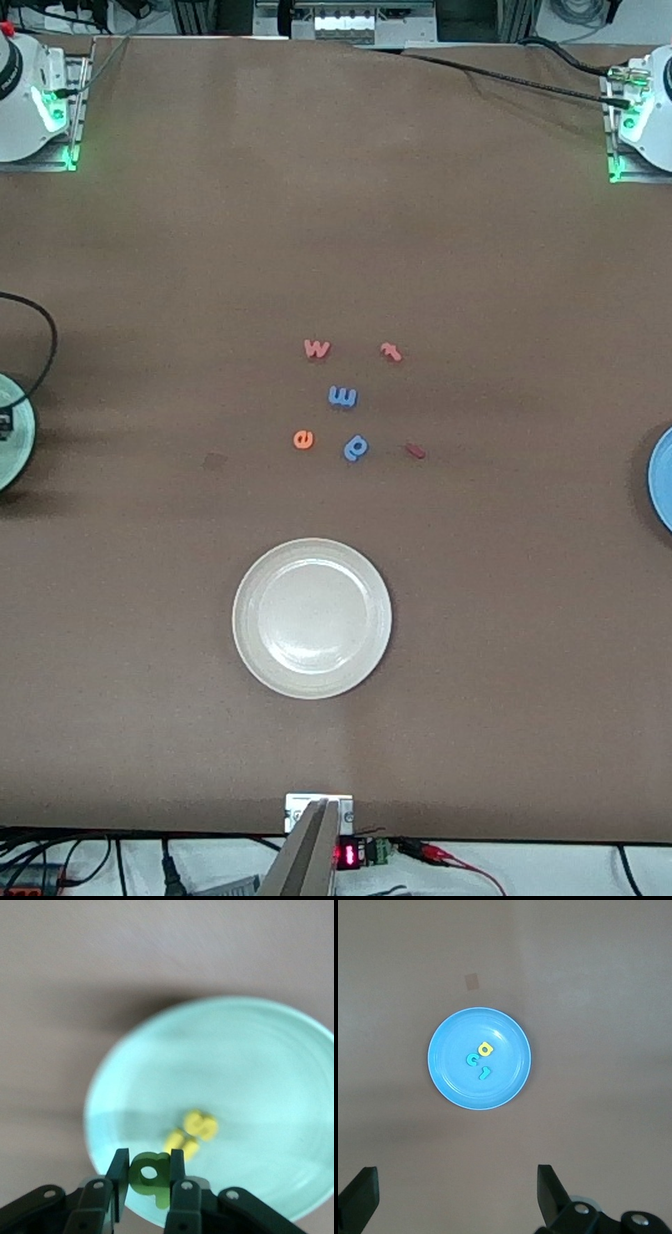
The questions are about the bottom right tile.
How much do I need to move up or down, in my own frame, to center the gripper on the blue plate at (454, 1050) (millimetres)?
up: 68 mm
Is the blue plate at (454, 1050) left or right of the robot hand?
left
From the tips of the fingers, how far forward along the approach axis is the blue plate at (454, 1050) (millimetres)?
377 mm
